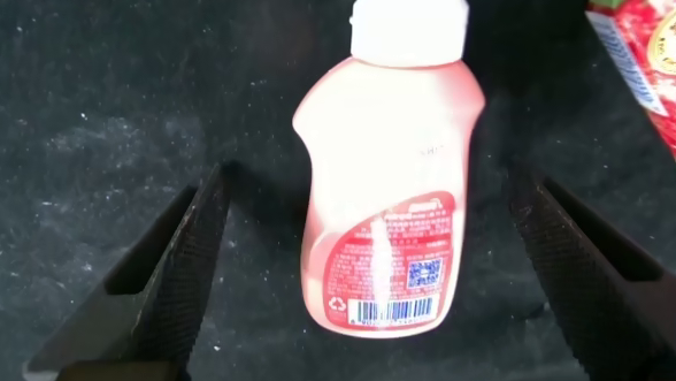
far object the pink bottle near 383,200 vs pixel 15,203:
pixel 15,203
depth of pixel 190,244 (cm):
9.1
pixel 529,81 z distance from camera (cm):
11.6
line length the pink bottle near 383,200 to pixel 190,244 (cm):
5.1
depth of pixel 340,31 (cm):
10.5
pixel 453,318 depth value (cm):
16.5
measured depth of pixel 156,2 (cm):
10.0
